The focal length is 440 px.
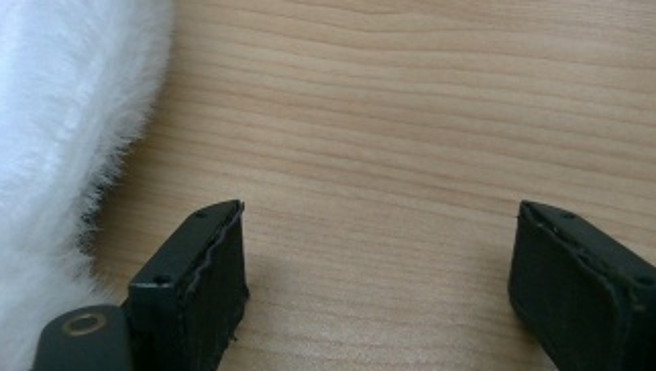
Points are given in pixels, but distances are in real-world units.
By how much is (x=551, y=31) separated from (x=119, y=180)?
0.146 m

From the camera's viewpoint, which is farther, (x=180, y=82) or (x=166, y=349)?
(x=180, y=82)

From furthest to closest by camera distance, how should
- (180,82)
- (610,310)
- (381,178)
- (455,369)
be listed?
1. (180,82)
2. (381,178)
3. (455,369)
4. (610,310)

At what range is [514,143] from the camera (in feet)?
0.413

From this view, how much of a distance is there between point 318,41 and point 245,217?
0.227ft

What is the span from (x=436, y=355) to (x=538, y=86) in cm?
9.1

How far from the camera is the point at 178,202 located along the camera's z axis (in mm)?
119

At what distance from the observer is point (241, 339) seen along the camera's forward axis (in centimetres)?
9.9

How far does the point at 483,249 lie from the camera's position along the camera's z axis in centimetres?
10.9

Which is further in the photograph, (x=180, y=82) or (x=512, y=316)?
(x=180, y=82)

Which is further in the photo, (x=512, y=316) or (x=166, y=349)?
(x=512, y=316)

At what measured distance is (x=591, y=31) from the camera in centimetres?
15.0

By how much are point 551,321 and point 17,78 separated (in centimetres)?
12.5

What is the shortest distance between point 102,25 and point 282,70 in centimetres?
5.2

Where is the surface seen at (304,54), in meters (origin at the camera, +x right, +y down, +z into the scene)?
(-0.008, -0.043, 0.149)

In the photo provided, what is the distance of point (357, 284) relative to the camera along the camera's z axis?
105mm

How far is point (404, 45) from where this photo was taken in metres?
0.149

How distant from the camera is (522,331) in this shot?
0.099 metres

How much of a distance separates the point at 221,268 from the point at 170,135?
6.8 centimetres

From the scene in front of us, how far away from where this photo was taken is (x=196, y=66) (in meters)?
0.147

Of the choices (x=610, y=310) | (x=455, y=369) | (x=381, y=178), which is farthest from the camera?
(x=381, y=178)

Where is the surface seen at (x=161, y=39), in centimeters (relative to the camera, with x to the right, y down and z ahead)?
(-4.7, -4.1, 12.9)

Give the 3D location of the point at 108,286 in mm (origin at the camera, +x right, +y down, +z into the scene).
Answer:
(-53, 25, 108)
